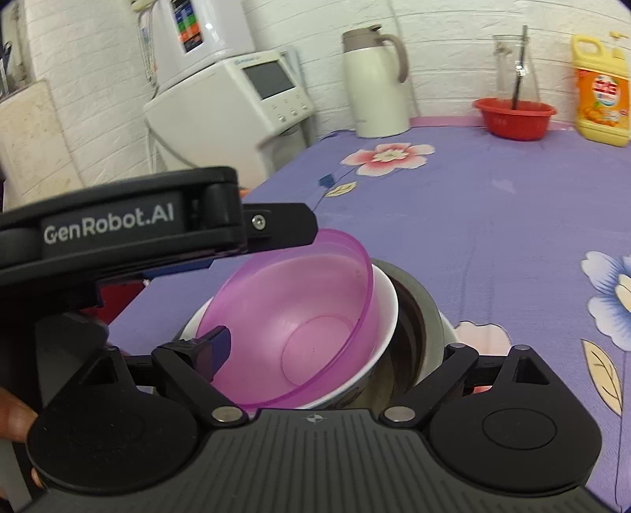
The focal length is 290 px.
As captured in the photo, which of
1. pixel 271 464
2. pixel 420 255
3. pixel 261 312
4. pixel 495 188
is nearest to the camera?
pixel 271 464

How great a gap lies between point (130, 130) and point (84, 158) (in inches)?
7.54

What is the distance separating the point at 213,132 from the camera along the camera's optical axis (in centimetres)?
66.7

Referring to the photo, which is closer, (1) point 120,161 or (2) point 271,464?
(2) point 271,464

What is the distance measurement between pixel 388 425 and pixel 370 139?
61.7 cm

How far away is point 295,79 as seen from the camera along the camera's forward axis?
27.36 inches

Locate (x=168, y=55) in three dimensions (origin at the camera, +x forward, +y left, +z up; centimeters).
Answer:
(58.2, 40.2, 54.6)

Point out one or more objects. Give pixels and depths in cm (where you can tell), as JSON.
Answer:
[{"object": "white bowl", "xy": [385, 304]}, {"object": "grey metal bowl", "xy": [422, 312], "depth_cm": 12.0}]

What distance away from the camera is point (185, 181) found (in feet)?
0.20

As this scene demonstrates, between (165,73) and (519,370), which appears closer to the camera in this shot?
(519,370)

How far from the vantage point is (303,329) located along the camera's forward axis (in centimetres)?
16.0

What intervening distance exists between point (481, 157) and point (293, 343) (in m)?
0.42

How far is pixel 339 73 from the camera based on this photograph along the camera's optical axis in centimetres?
66.7

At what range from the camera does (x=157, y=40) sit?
55.2 centimetres

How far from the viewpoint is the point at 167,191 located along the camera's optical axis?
0.06 m

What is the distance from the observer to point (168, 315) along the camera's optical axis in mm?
276

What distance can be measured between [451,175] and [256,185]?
1.638 feet

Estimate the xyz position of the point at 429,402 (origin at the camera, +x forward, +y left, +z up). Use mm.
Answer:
(60, -27, -34)
